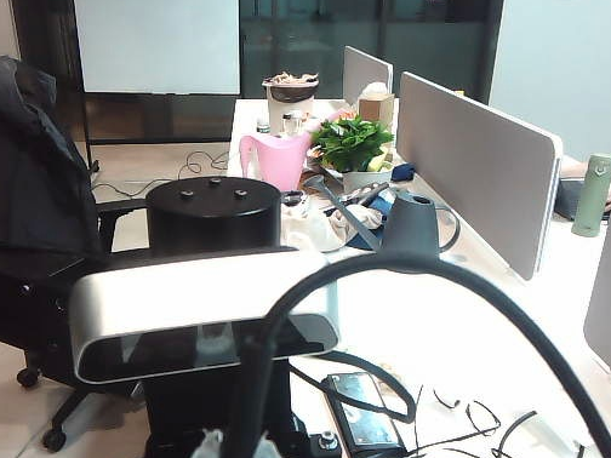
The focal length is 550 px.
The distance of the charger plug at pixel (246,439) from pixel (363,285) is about 117 centimetres.
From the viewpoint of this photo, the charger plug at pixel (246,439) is 9 centimetres away.
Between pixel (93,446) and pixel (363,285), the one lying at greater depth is pixel (93,446).
